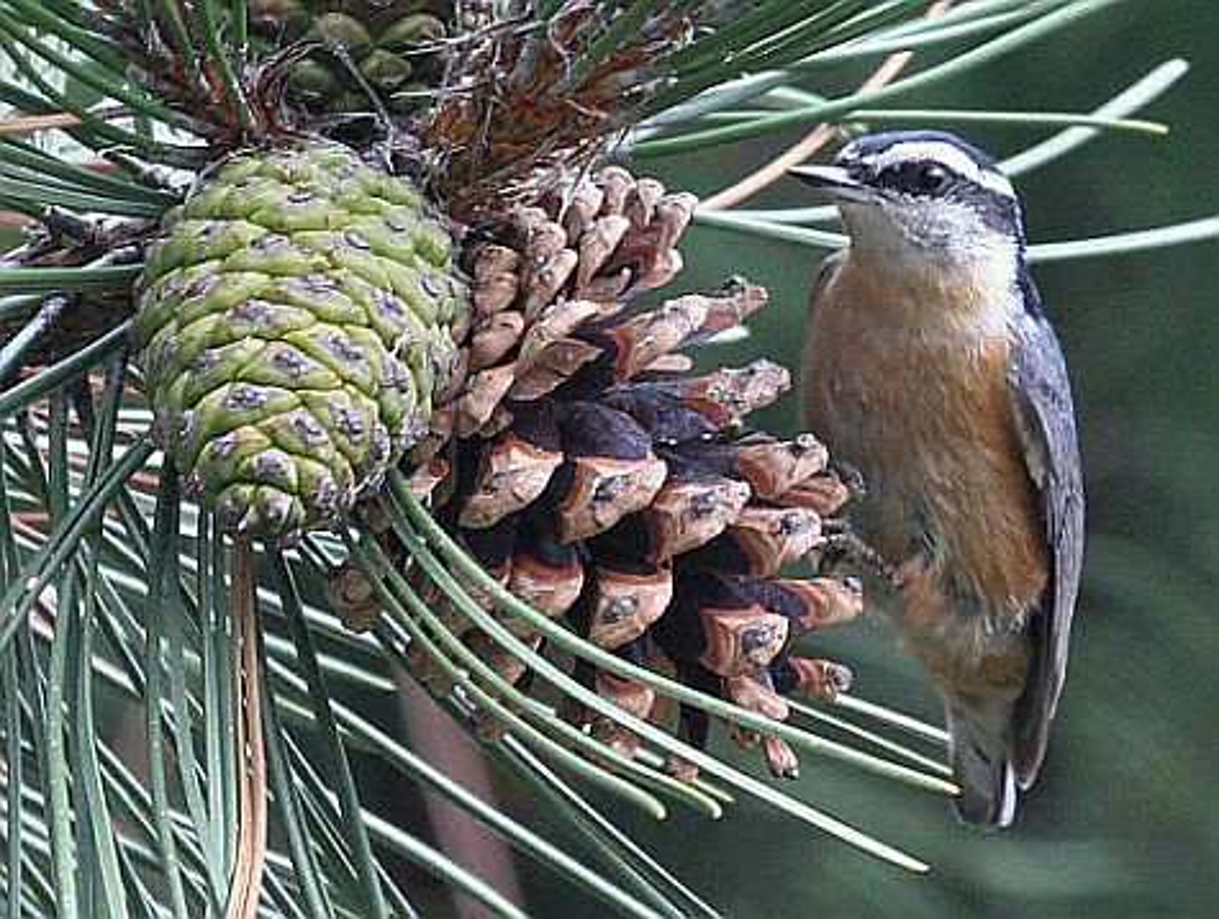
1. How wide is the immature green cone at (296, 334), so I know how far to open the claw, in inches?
About 1.8 inches
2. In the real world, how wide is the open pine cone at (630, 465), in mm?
About 79 millimetres
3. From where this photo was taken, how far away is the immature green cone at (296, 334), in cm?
About 50.8 centimetres
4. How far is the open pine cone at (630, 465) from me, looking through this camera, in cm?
About 53.9 centimetres
